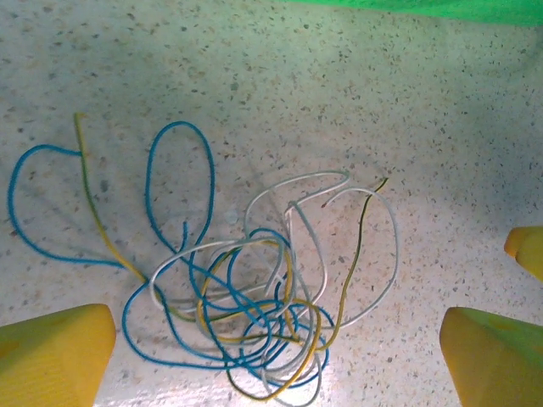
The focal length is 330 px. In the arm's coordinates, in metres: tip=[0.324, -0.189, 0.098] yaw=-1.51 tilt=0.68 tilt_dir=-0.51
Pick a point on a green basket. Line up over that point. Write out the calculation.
Green basket: pixel (512, 14)
Going straight down, the gripper lands at: (212, 282)
Offset right in the image ≈ 0.202 m
Offset up in the image ≈ 0.178 m
Image right, in the arm's axes = (cos(yaw), sin(yaw)) = (cos(-1.51), sin(-1.51)) = (0.061, -0.998)
Image up, in the arm's axes = (-sin(yaw), cos(yaw)) = (0.998, 0.061)
Move = offset right · image right + offset up · image up = 0.202 · (0.061, -0.998) + 0.178 · (0.998, 0.061) = (0.190, -0.191) m
Target = tip + move = (0.324, -0.189) + (0.190, -0.191) = (0.514, -0.380) m
Distance to move = √(0.190² + (-0.191)²) = 0.269 m
Lined up before moving (within 0.02 m)? 0.269 ≥ 0.02, so no
